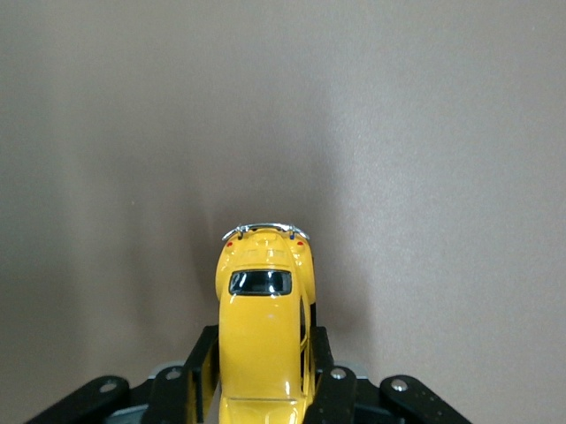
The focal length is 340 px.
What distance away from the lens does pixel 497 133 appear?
0.164 meters

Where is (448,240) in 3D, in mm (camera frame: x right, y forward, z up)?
(80, 168, -12)

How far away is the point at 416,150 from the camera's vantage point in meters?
0.166

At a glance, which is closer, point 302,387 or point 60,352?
point 302,387

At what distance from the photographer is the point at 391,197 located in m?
0.168

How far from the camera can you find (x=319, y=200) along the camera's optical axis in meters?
0.170

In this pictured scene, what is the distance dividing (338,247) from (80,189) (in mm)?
135

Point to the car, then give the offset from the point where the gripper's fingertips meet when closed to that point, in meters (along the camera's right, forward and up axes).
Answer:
(263, 309), offset (0.001, -0.024, 0.024)

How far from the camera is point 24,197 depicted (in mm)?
176

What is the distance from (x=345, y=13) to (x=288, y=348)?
156 millimetres

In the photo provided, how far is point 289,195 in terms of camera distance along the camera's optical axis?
170mm

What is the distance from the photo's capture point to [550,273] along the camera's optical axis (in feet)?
0.547

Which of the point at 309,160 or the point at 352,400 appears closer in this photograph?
the point at 352,400

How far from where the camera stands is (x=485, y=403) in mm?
172

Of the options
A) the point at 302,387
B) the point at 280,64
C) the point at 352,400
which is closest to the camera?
the point at 352,400

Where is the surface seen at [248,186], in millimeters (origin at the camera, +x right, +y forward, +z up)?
(-18, 171, 14)

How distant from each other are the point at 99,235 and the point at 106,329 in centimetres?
4.9

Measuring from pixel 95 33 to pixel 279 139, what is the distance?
10.6cm
